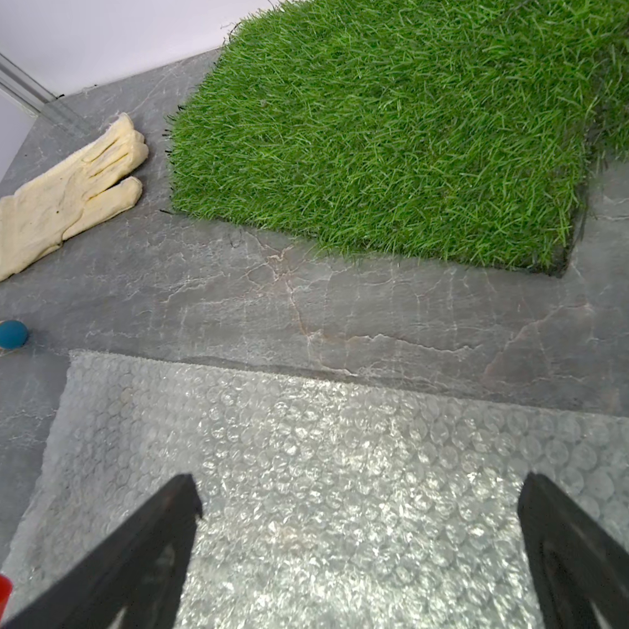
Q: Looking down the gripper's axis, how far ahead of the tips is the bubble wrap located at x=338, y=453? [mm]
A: 81 millimeters
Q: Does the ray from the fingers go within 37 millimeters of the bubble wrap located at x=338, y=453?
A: No
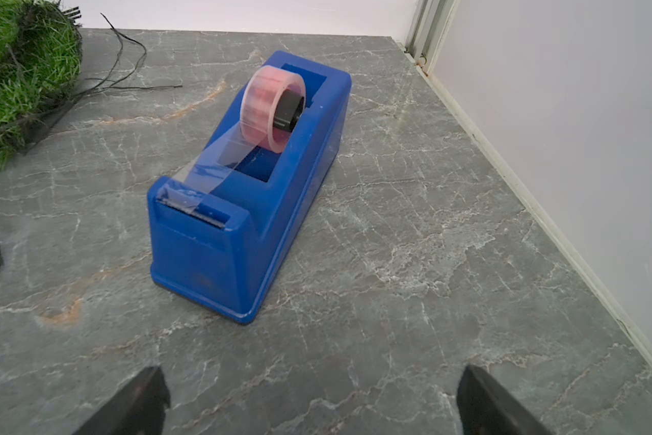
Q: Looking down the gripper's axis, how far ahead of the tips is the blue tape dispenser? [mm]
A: 95 millimeters
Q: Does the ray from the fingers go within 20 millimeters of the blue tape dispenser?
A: No
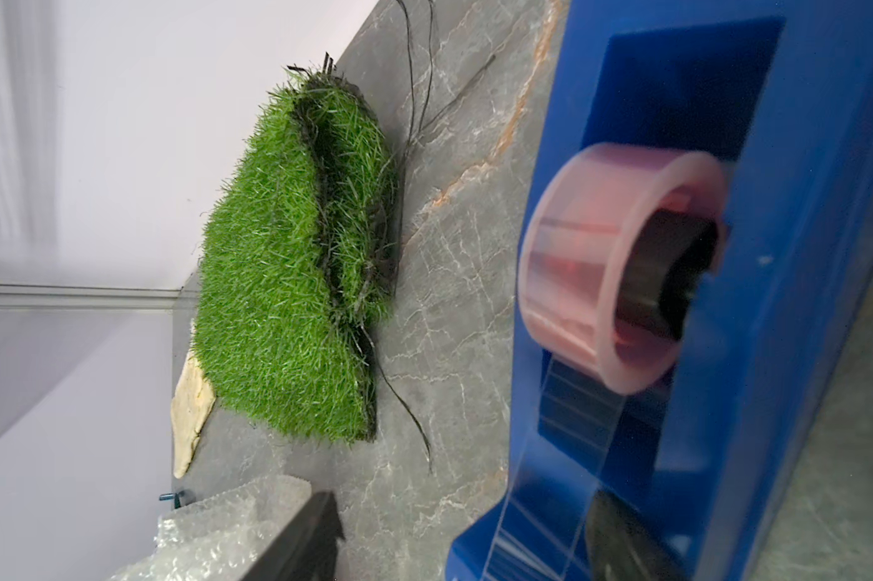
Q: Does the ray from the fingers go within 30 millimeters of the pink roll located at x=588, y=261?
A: No
